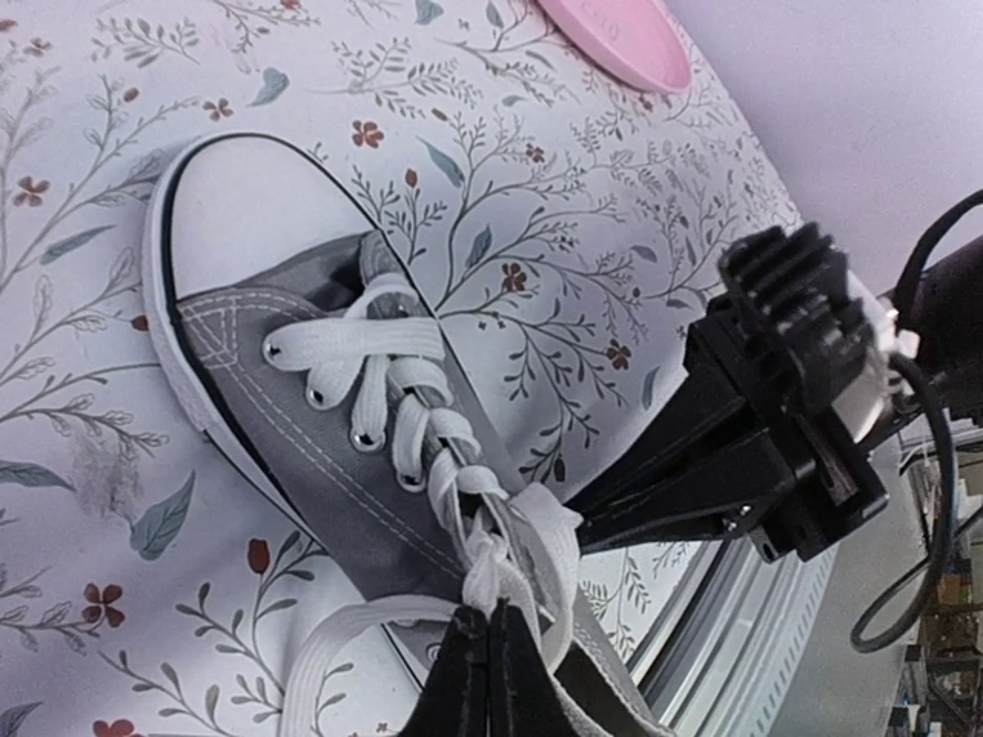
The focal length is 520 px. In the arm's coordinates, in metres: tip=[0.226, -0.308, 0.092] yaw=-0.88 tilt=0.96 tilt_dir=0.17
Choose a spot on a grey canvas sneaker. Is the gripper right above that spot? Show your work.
Grey canvas sneaker: at (298, 341)
Spot straight below the gripper: (398, 604)
Offset right in the image ~ -0.034 m
Offset up in the image ~ 0.061 m
Image right, in the arm's axes = (cos(yaw), sin(yaw)) = (cos(-0.88), sin(-0.88)) = (0.637, -0.771)
Image up, in the arm's axes = (-sin(yaw), cos(yaw)) = (0.771, 0.637)
Move = offset right * image right + offset up * image up = -0.034 * (0.637, -0.771) + 0.061 * (0.771, 0.637) = (0.025, 0.065) m
New position = tip + move = (0.226, -0.308) + (0.025, 0.065) = (0.251, -0.243) m
Length of the move = sqrt(0.025**2 + 0.065**2) = 0.070 m
Lined up (within 0.02 m)? 0.070 >= 0.02, so no
